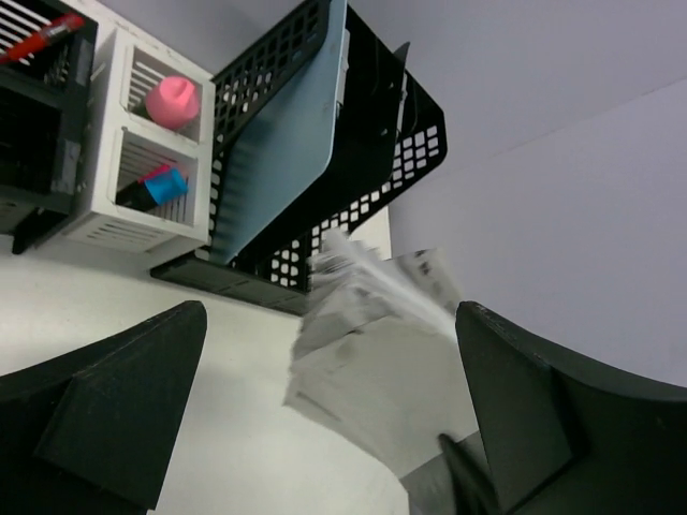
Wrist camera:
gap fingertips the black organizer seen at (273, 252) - 13 inches
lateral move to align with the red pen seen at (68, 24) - 9 inches to the left
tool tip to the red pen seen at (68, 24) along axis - 11 inches
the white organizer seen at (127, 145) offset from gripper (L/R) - 8 inches to the left
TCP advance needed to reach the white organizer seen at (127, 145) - 10 inches
